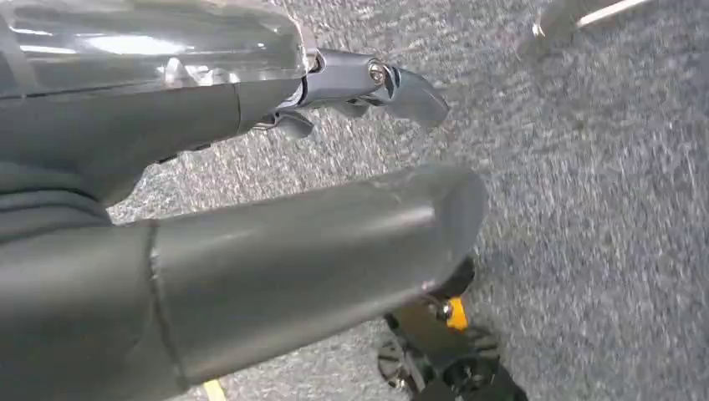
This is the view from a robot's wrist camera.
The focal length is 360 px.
Tell me the distance between the camera and the spot at pixel (491, 200). Answer: 22 cm
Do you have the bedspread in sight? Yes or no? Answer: no
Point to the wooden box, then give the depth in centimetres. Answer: not in the image
Locate the carpet floor with one point. Answer: (603, 208)
